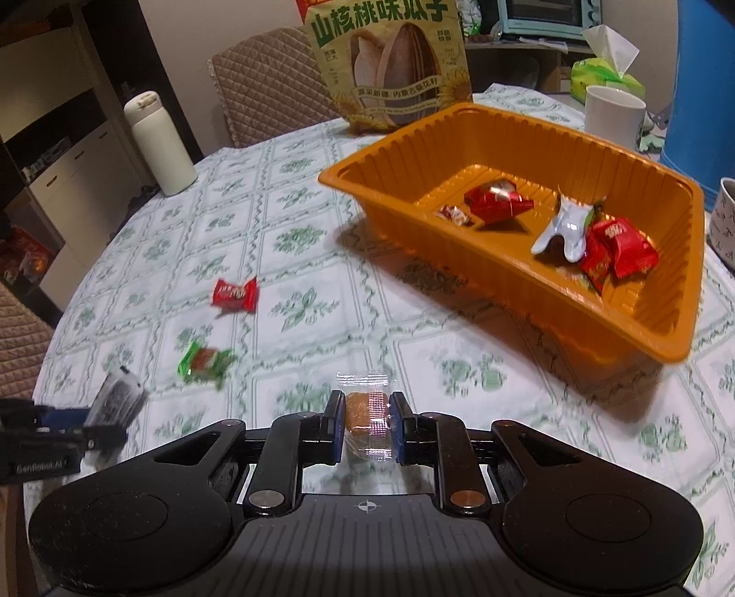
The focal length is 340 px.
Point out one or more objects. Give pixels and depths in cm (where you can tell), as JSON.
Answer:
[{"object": "orange tray", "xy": [680, 294]}, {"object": "small tan sweet", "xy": [365, 413], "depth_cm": 12.5}]

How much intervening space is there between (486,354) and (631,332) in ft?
0.315

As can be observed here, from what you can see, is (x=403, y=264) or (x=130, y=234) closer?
(x=403, y=264)

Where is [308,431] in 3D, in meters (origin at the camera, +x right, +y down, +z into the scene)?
(-0.016, 0.032, 0.091)

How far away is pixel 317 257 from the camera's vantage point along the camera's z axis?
0.292m

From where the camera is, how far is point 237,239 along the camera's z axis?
346 mm

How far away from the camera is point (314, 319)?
25.1 cm

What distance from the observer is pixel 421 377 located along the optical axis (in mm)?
205

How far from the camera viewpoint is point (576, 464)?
0.202ft

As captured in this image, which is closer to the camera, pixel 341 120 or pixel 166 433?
pixel 166 433

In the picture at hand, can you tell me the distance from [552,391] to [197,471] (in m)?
0.188

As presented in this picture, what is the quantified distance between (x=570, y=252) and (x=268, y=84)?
108.8cm

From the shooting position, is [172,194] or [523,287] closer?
[523,287]

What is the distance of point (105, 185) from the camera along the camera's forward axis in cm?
194.8

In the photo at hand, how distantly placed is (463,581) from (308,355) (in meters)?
0.202

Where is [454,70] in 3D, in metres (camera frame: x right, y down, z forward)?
(0.109, -0.309, 0.337)

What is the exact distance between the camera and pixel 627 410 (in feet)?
0.516

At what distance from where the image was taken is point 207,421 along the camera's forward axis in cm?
21.3
